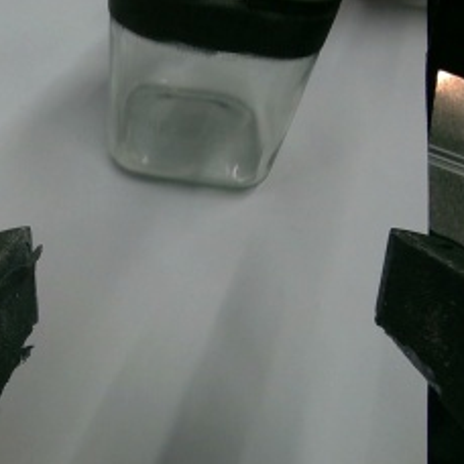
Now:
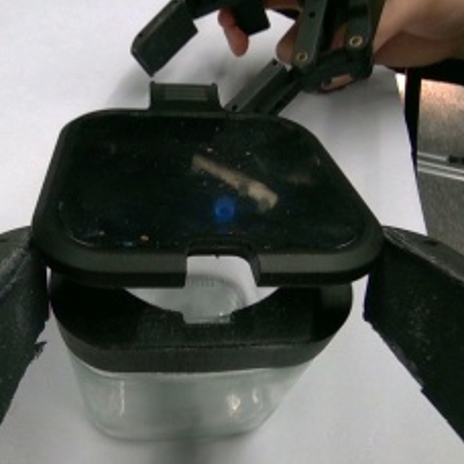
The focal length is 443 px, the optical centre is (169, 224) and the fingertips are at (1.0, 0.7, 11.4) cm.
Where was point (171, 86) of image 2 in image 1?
out of view
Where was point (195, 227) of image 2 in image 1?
out of view
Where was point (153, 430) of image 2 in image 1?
[162, 166]
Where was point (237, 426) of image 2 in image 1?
[237, 181]
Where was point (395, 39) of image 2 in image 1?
out of view
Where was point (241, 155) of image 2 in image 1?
out of view
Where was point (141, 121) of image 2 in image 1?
out of view
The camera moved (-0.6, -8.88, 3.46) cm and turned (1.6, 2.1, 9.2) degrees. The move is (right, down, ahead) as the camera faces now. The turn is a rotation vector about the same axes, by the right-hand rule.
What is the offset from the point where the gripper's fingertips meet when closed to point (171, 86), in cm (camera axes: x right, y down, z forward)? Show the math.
In image 1: out of view, so can't triangulate
Depth: about 14.0 cm
Right of the camera = (x - centre x) * depth / focal length = (171 - 169) * 14.0 / 443 = 0.1 cm
Down from the camera = (y - centre y) * depth / focal length = (86 - 224) * 14.0 / 443 = -4.4 cm
From the fingertips = (right, down, depth) - fingertips = (0.1, -4.4, 14.0) - (1.0, 0.7, 11.4) = (-0.9, -5.1, 2.6) cm
Would the fingertips close on that exact spot? no
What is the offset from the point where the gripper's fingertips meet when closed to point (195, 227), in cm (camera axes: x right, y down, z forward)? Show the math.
In image 1: out of view, so can't triangulate
Depth: about 8.4 cm
Right of the camera = (x - centre x) * depth / focal length = (195 - 169) * 8.4 / 443 = 0.5 cm
Down from the camera = (y - centre y) * depth / focal length = (227 - 224) * 8.4 / 443 = 0.1 cm
From the fingertips = (right, down, depth) - fingertips = (0.5, 0.1, 8.4) - (1.0, 0.7, 11.4) = (-0.5, -0.6, -3.0) cm
Would the fingertips close on that exact spot? maybe
